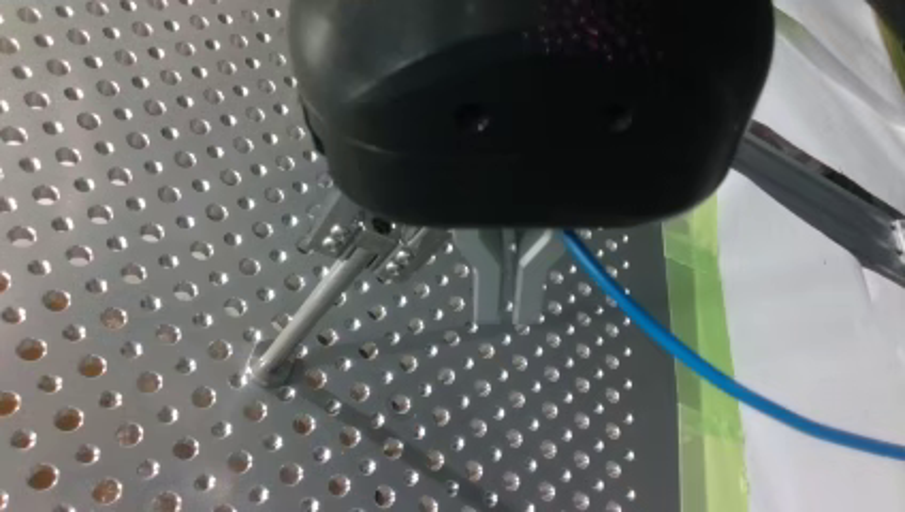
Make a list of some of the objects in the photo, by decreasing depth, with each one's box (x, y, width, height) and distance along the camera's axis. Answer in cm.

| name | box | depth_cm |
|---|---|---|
| black metal bar | [734, 122, 171, 164] | 58.1 |
| white paper sheet | [719, 0, 186, 512] | 47.5 |
| green tape | [664, 196, 83, 316] | 36.8 |

